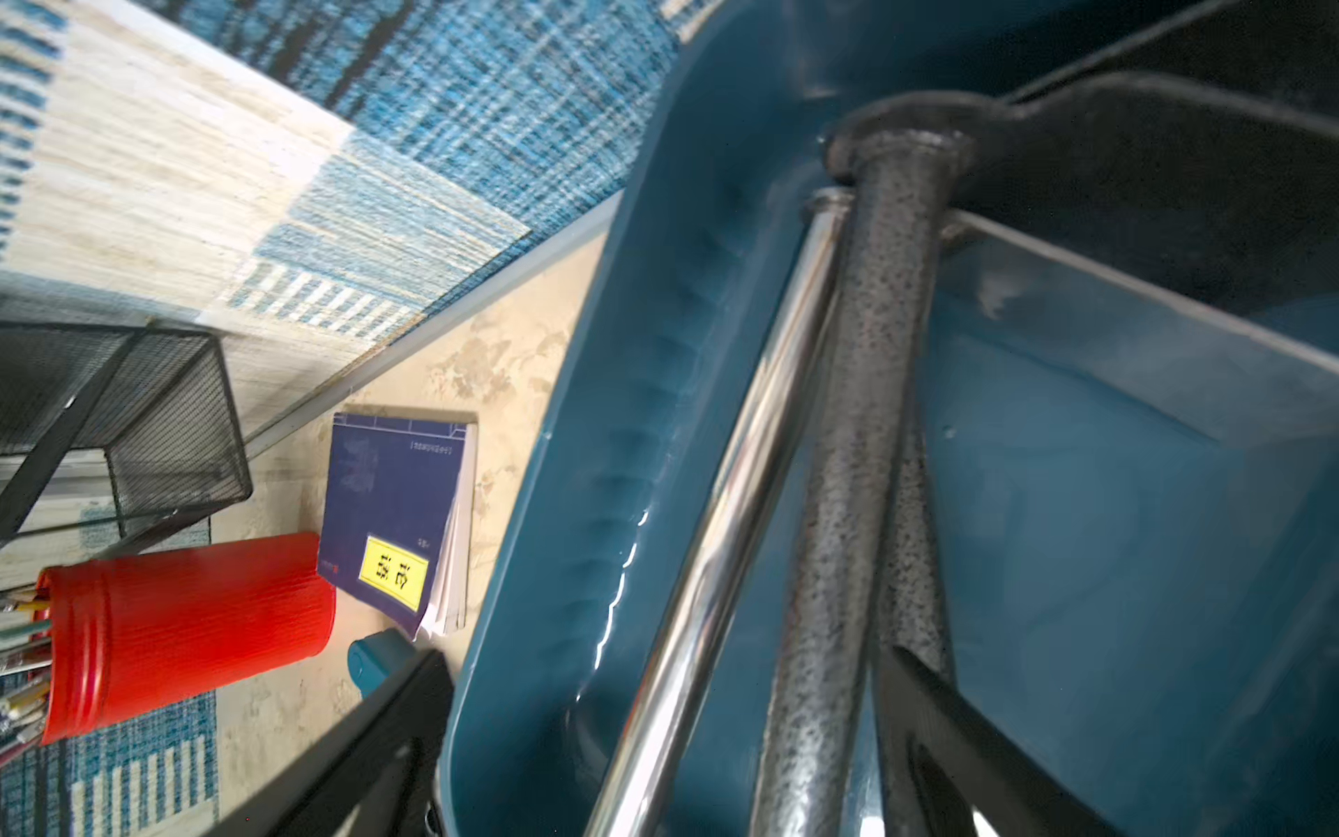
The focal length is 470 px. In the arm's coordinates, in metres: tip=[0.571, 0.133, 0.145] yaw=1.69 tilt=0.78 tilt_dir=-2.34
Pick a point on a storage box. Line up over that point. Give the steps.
Storage box: at (572, 464)
Where the gripper would land: (819, 573)
Gap right in the picture ~ -0.086 m
Gap up in the picture ~ 0.041 m
Picture right, in the arm's axes = (cos(yaw), sin(yaw)) = (cos(1.69), sin(1.69)) = (-0.119, 0.993)
Picture up, in the arm's axes = (-sin(yaw), cos(yaw)) = (-0.993, -0.119)
Move = gap right * picture right + gap up * picture up = -0.086 * (-0.119, 0.993) + 0.041 * (-0.993, -0.119) = (-0.030, -0.090) m
Target = tip + move = (0.571, 0.133) + (-0.030, -0.090) = (0.541, 0.043) m
Distance to move = sqrt((-0.030)**2 + (-0.090)**2) = 0.095 m
Already lined up (within 0.02 m)? 0.095 >= 0.02, so no
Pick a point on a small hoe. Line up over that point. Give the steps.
Small hoe: at (862, 448)
Where the gripper would land: (819, 573)
Gap right in the picture ~ 0.034 m
Gap up in the picture ~ 0.045 m
Picture right, in the arm's axes = (cos(yaw), sin(yaw)) = (cos(1.69), sin(1.69)) = (-0.119, 0.993)
Picture up, in the arm's axes = (-sin(yaw), cos(yaw)) = (-0.993, -0.119)
Move = gap right * picture right + gap up * picture up = 0.034 * (-0.119, 0.993) + 0.045 * (-0.993, -0.119) = (-0.049, 0.028) m
Target = tip + move = (0.571, 0.133) + (-0.049, 0.028) = (0.522, 0.161) m
Distance to move = sqrt((-0.049)**2 + 0.028**2) = 0.056 m
Already lined up (within 0.02 m)? 0.056 >= 0.02, so no
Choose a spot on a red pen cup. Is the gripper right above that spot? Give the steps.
Red pen cup: at (182, 623)
Where the gripper would land: (819, 573)
Gap right in the picture ~ -0.423 m
Gap up in the picture ~ -0.065 m
Picture right, in the arm's axes = (cos(yaw), sin(yaw)) = (cos(1.69), sin(1.69)) = (-0.119, 0.993)
Picture up, in the arm's axes = (-sin(yaw), cos(yaw)) = (-0.993, -0.119)
Move = gap right * picture right + gap up * picture up = -0.423 * (-0.119, 0.993) + (-0.065) * (-0.993, -0.119) = (0.115, -0.412) m
Target = tip + move = (0.571, 0.133) + (0.115, -0.412) = (0.686, -0.279) m
Distance to move = sqrt(0.115**2 + (-0.412)**2) = 0.428 m
Lined up (within 0.02 m)? 0.428 >= 0.02, so no
